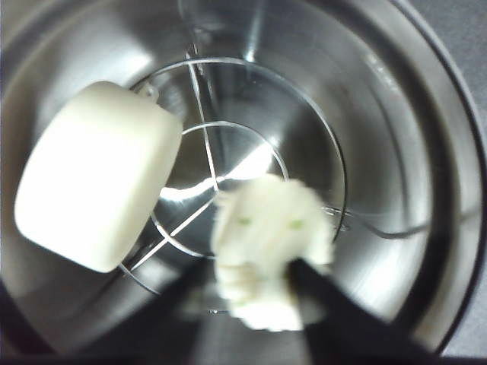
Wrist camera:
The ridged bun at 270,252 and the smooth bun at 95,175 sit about 2 inches from each other.
